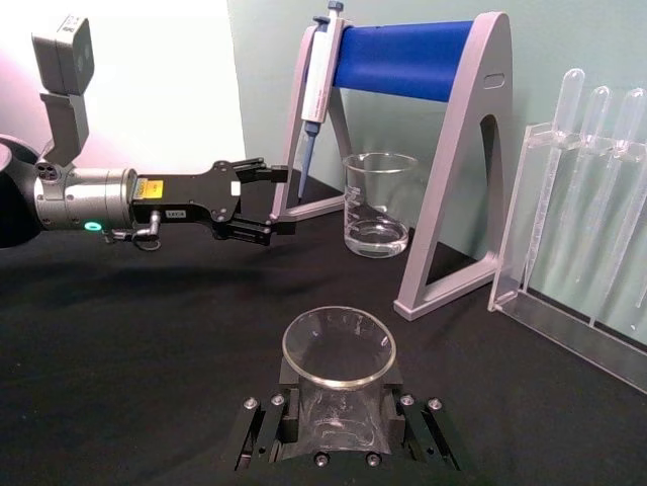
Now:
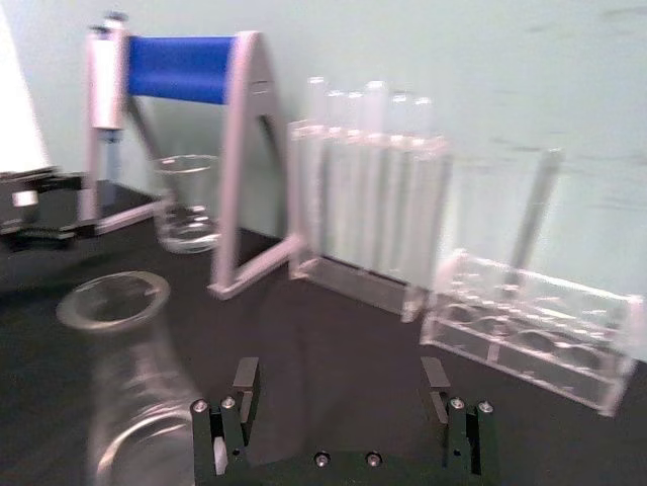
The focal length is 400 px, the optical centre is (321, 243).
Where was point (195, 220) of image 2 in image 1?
[380, 222]
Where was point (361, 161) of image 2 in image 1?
[615, 181]
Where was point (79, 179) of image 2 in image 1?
[285, 173]
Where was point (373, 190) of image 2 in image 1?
[625, 221]
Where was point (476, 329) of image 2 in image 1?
out of view
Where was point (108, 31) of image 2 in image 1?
[326, 22]
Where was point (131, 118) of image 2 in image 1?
[332, 112]
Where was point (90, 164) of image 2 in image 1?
[289, 156]
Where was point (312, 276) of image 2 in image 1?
[513, 312]
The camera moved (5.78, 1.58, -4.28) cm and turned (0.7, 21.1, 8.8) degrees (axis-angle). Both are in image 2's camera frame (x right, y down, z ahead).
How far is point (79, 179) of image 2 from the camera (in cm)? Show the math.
Same point in image 1: (285, 173)
Lens distortion: small
Corrected for the turn = (285, 173) rotated by (-0.7, -21.1, -8.8) degrees = (113, 190)
Disparity in x = 113 − 79 = 34 px
Pixels from centre = 113 − 321 = -208 px
Depth = (focal length × move right − pixels from centre × move ahead) ÷ disparity = (400 × 5.78 − (-208) × (-4.28)) ÷ 34 = (2312 − 890.24) ÷ 34 = 1421.76 ÷ 34 = 41.8 cm
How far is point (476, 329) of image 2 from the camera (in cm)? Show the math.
Same point in image 1: out of view, so can't triangulate
Estimated depth ≈ 38.9 cm
